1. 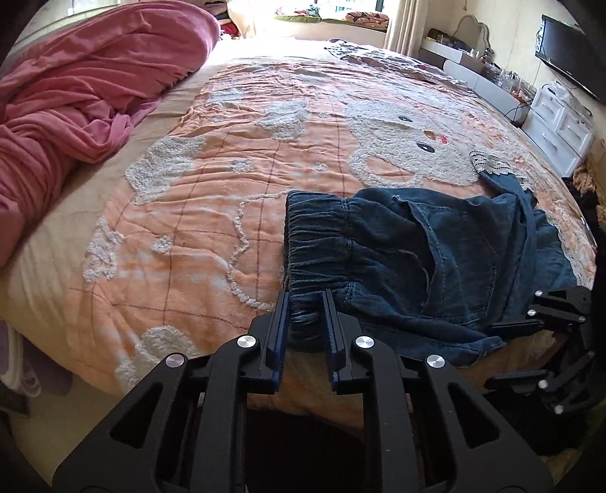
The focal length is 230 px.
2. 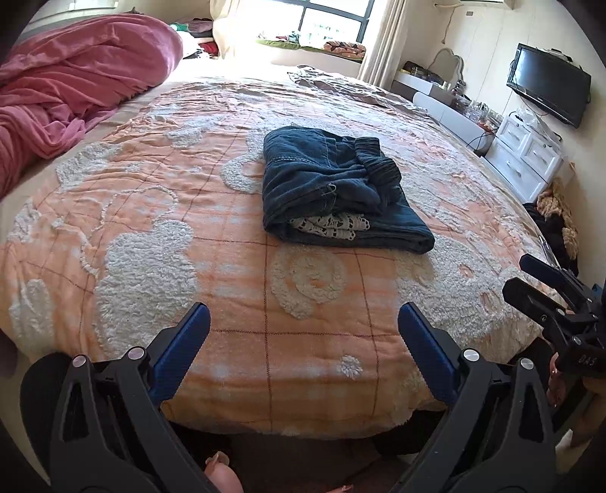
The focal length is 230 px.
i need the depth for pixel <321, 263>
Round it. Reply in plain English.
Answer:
The depth is 19 cm.
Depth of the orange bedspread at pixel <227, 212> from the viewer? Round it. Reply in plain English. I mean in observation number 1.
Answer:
I'd estimate 21 cm.
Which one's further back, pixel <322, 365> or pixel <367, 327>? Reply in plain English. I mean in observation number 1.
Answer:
That's pixel <322, 365>.
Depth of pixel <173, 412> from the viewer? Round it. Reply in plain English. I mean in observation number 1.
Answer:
Somewhere near 4 cm.
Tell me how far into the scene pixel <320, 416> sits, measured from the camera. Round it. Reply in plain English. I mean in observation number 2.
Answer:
I'd say 13 cm.
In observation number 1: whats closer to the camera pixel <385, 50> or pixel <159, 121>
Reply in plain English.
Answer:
The closer one is pixel <159, 121>.
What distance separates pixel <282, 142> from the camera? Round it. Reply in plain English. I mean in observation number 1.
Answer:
The depth is 29 cm.
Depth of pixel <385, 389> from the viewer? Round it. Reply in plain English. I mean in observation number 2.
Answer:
Maybe 14 cm.
